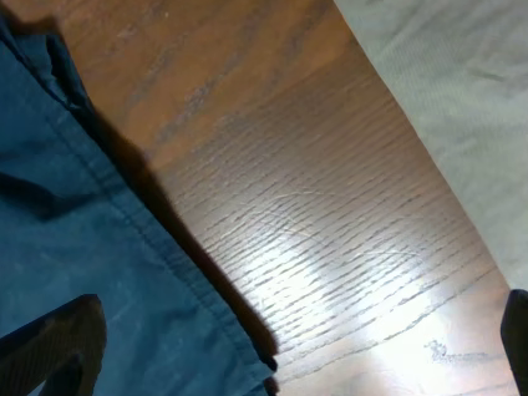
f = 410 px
[request] In this image, how far are the gripper's fingertips from the cloth located at (34, 233)?
a) 0.207 m
b) 0.045 m
c) 0.097 m
d) 0.021 m
[reply] a)
